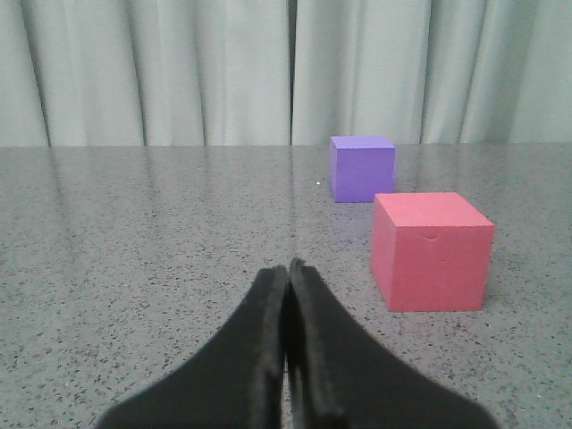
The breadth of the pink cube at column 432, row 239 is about 81 mm.
